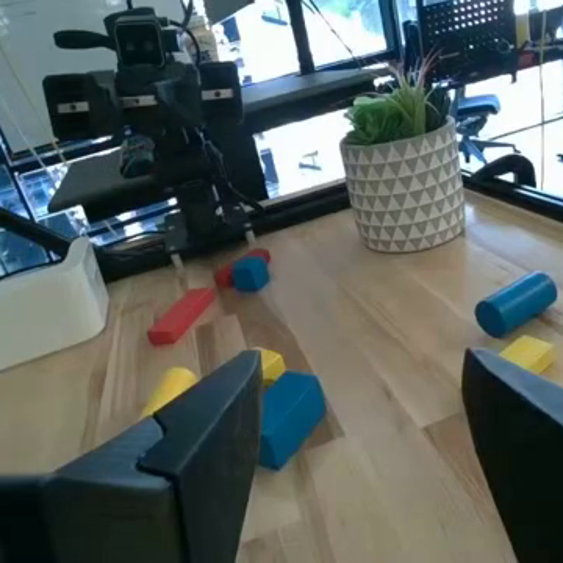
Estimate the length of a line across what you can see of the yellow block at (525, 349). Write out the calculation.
True size ≈ 2.9 cm
Endpoints: (511, 342), (551, 363)
Size in the image = √((551 - 511)² + (363 - 342)²) = 45 px
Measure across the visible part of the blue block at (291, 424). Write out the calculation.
True size ≈ 5.6 cm
Endpoints: (290, 457), (295, 372)
Size in the image = √((295 - 290)² + (457 - 372)²) = 85 px
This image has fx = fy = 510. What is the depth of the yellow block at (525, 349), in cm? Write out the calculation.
Distance from the camera = focal length × true size / size in the image = 510 × 2.9 / 45 = 32.9 cm
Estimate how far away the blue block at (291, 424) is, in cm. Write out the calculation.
Distance from the camera = focal length × true size / size in the image = 510 × 5.6 / 85 = 33.6 cm
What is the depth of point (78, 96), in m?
0.490
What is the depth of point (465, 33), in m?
2.214
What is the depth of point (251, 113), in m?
1.098
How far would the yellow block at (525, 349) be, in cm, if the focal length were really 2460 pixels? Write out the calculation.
Distance from the camera = focal length × true size / size in the image = 2460 × 2.9 / 45 = 158.5 cm
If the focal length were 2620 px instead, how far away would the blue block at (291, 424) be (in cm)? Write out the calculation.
Distance from the camera = focal length × true size / size in the image = 2620 × 5.6 / 85 = 172.6 cm
